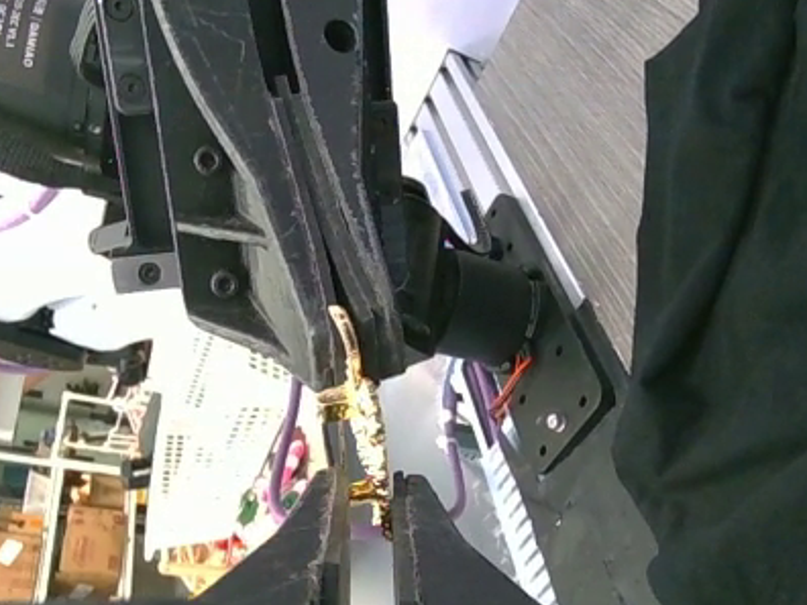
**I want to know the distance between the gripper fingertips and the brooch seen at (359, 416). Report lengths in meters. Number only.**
0.02

